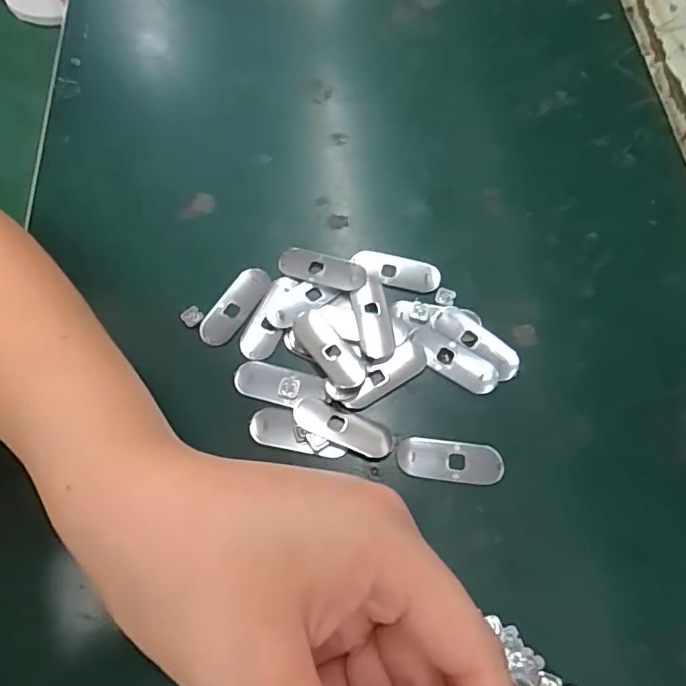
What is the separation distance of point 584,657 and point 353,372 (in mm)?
159

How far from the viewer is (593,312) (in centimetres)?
28.9

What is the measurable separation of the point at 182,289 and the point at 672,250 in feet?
0.912

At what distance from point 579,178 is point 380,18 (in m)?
0.187

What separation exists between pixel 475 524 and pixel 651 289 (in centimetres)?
16.3

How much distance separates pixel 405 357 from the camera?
0.280m

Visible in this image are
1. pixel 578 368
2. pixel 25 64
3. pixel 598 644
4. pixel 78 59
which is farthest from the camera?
pixel 25 64

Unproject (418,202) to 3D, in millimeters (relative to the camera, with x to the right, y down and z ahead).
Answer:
(45, -84, 320)

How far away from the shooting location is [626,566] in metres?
0.243

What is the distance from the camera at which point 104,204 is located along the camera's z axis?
0.322 m

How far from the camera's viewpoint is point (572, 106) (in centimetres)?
34.5

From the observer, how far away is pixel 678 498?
25.5 centimetres

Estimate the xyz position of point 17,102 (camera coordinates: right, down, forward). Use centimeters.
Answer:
(-78.4, -57.9, 128.7)

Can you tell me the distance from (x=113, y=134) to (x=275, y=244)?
140 mm

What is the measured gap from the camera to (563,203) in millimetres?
319

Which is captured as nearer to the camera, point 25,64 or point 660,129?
point 660,129

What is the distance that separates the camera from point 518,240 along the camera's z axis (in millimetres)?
310

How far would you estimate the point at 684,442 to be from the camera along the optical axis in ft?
0.864

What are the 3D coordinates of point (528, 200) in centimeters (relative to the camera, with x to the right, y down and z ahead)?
(11.1, -8.5, 31.9)

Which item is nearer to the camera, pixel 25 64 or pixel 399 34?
pixel 399 34

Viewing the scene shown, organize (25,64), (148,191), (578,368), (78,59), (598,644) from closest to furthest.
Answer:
(598,644) → (578,368) → (148,191) → (78,59) → (25,64)

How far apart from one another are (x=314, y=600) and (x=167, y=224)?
25.0 cm

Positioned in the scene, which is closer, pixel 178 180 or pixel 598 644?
pixel 598 644
